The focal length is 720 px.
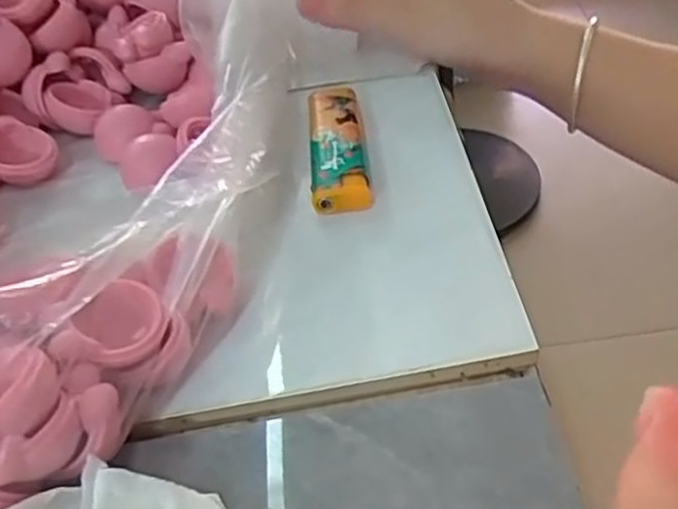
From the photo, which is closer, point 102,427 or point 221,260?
point 102,427

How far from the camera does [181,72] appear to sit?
36.1 cm

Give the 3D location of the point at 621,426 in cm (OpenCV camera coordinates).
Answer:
(45.4, 27.6, 109.1)

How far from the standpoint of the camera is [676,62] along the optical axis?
36.3 cm

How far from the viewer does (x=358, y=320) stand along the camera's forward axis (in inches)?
10.08

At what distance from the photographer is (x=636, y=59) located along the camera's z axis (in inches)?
14.28

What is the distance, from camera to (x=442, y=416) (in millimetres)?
222

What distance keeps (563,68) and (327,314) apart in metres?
0.200

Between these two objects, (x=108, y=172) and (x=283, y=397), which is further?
(x=108, y=172)

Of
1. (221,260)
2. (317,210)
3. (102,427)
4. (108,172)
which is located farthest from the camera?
(108,172)

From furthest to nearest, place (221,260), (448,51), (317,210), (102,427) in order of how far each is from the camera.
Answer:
(448,51) → (317,210) → (221,260) → (102,427)

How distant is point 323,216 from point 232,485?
0.121 metres

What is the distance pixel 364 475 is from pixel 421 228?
0.109 meters

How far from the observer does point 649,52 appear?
364 millimetres

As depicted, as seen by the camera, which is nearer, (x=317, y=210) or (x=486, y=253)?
(x=486, y=253)

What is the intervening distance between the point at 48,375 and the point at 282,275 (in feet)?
0.306

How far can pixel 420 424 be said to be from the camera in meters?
0.221

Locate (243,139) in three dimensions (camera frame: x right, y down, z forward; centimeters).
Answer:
(-3.5, -4.3, 28.5)

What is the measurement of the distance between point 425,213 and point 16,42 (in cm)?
19.6

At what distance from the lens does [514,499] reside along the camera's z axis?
0.195m

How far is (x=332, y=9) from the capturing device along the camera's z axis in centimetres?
35.7

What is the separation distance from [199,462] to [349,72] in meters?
0.232

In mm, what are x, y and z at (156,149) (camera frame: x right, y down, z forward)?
(-76, -44, 322)
